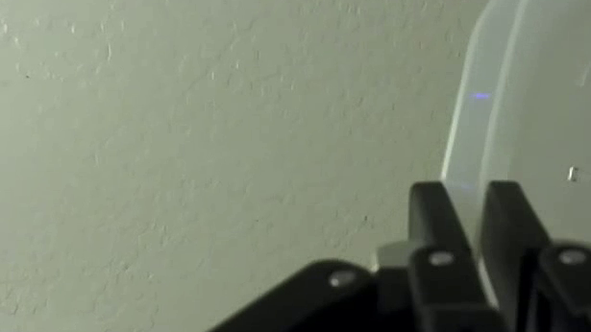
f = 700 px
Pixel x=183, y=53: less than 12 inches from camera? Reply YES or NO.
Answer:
NO
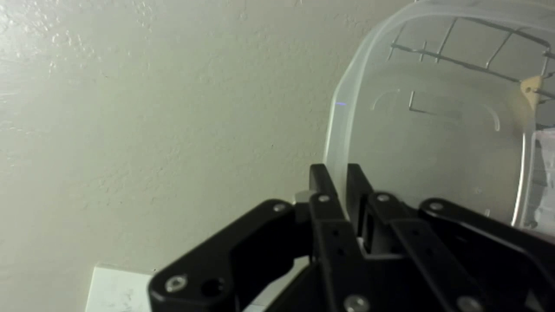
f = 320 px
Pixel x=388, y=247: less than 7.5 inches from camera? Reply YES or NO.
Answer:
YES
